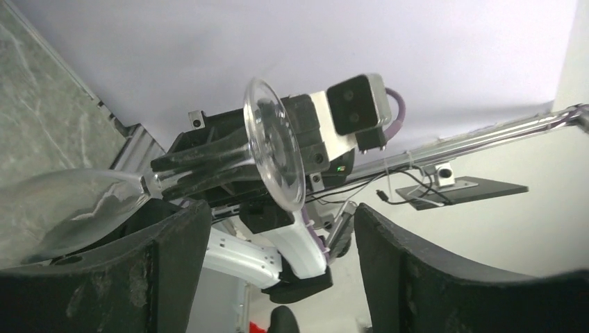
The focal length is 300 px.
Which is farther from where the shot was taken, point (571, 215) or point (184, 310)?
point (571, 215)

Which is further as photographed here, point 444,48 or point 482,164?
point 482,164

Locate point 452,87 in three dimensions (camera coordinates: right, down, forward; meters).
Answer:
(0.324, -0.165, 0.607)

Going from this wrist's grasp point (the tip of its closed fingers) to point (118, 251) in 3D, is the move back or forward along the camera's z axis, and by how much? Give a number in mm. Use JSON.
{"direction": "back", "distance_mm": 68}

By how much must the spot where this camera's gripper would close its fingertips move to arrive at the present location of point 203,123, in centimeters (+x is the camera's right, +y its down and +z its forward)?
(-6.2, -5.1, 7.8)

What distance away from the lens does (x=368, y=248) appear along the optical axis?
0.370 ft

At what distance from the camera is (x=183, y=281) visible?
108 millimetres

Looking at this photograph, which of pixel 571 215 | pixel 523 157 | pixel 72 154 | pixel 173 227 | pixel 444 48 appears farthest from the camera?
pixel 571 215

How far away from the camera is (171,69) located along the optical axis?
563 mm

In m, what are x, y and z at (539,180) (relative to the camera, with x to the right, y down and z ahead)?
(0.832, 0.040, 1.004)

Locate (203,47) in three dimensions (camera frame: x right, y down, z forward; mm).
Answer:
(-162, -218, 537)

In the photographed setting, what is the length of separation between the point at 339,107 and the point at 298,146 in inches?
2.15

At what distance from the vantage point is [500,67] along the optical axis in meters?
0.584

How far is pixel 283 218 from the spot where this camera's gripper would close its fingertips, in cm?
21.4

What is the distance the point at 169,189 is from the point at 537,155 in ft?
3.658

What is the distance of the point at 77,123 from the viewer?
0.490 m

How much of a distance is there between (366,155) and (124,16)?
0.558 meters

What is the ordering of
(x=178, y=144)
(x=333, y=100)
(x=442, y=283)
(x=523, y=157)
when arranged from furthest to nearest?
(x=523, y=157) > (x=333, y=100) > (x=178, y=144) > (x=442, y=283)

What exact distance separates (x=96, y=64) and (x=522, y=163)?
45.73 inches

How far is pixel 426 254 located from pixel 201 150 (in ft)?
0.401

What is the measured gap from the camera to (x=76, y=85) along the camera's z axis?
51.1cm

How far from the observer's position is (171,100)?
1.995 ft

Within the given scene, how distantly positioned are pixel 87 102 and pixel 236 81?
26.4 centimetres

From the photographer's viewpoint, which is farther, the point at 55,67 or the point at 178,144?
the point at 55,67

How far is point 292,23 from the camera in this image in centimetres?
51.6

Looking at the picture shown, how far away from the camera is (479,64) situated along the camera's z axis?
0.577m

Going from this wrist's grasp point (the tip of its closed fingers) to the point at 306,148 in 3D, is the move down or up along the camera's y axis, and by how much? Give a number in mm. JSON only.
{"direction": "up", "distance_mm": 32}
